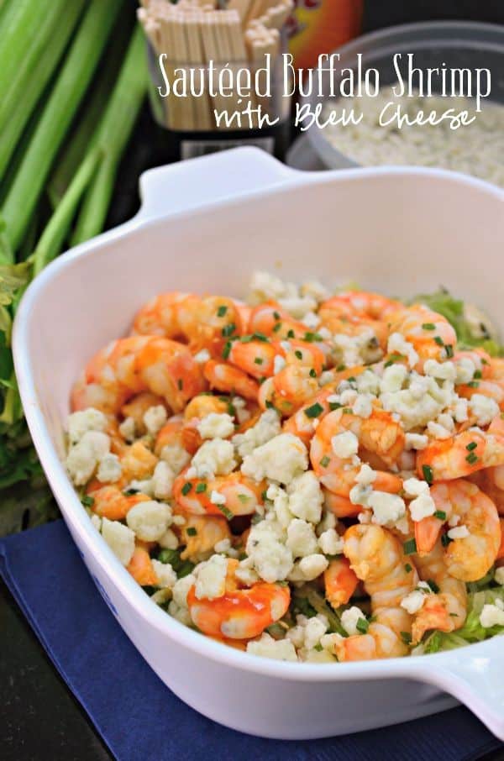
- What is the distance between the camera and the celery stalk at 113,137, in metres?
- 0.732 metres
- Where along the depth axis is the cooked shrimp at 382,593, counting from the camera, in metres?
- 0.529 metres
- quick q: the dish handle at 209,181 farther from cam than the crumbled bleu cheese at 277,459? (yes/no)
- yes
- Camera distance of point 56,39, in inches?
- 28.6 inches
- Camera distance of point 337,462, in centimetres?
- 53.5 centimetres
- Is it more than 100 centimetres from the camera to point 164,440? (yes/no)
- no
